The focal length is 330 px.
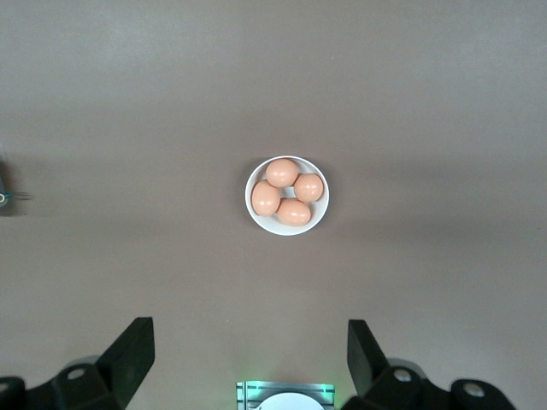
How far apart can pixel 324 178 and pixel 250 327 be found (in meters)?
0.317

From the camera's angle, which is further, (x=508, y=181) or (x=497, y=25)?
(x=508, y=181)

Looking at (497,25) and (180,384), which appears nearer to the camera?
(497,25)

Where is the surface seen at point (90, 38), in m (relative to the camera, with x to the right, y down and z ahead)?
(-0.257, -0.234, 0.454)

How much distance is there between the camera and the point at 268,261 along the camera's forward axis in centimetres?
56.2

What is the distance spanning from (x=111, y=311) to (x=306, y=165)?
1.475ft

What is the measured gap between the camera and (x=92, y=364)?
4.47 inches

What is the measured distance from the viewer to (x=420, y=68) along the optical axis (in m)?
0.451

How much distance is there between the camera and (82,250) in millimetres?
569

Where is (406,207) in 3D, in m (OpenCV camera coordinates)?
(0.206, 0.003, 0.520)

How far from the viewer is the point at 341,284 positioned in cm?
57.2

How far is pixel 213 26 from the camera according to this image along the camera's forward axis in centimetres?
44.3

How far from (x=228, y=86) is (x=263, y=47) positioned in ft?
0.235

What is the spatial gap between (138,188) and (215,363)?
37.0cm

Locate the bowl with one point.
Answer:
(286,196)

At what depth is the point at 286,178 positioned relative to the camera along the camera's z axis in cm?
46.5

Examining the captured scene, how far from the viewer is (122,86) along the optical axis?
475mm

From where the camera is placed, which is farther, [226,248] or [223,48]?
[226,248]
